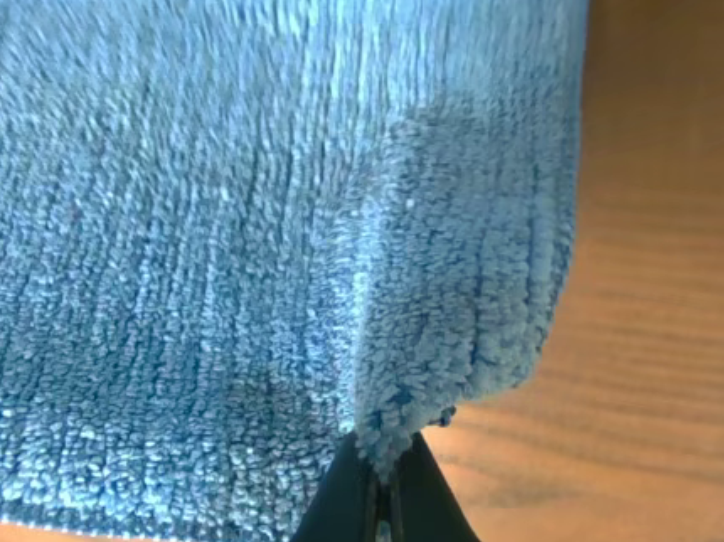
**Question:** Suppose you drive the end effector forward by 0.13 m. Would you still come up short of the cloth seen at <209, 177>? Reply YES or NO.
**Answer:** NO

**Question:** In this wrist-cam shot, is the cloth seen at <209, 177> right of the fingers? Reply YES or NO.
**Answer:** NO

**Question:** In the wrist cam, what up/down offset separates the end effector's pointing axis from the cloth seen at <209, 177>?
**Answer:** up 0.031 m

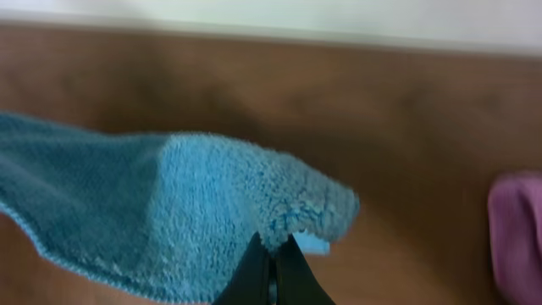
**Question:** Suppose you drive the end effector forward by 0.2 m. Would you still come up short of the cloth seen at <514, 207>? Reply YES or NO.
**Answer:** NO

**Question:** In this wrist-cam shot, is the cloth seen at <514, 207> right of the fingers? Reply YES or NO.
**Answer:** YES

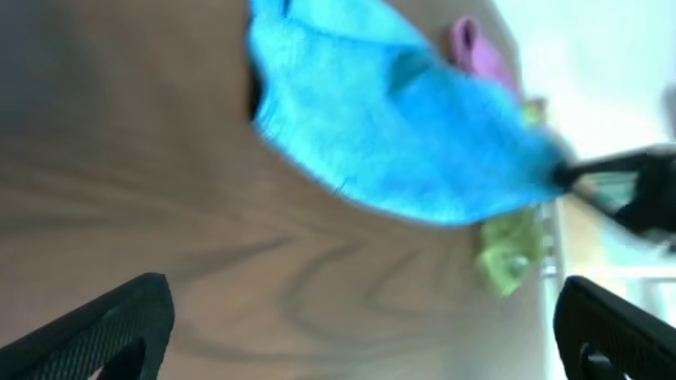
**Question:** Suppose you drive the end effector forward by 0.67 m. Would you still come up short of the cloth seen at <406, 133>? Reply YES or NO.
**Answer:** NO

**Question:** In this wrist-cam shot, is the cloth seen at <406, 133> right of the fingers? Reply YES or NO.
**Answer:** YES

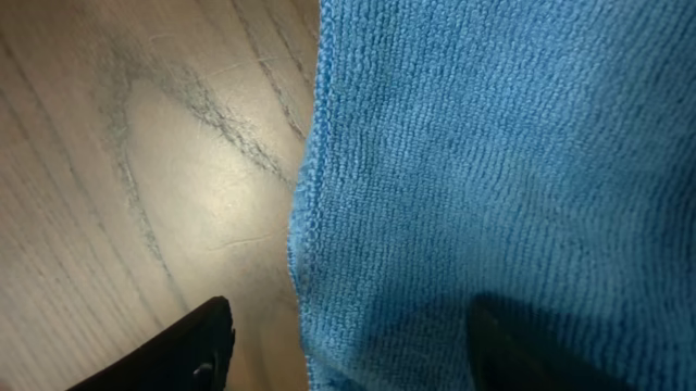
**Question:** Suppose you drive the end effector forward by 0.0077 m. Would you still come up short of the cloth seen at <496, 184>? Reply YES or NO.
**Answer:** YES

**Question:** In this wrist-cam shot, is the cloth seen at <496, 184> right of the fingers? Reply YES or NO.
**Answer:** YES

